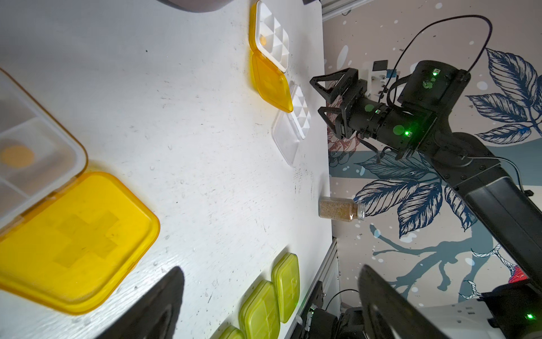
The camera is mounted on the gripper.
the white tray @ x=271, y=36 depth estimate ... 11.9 inches
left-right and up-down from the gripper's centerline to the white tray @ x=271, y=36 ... 0.1 inches right, 4.9 inches up
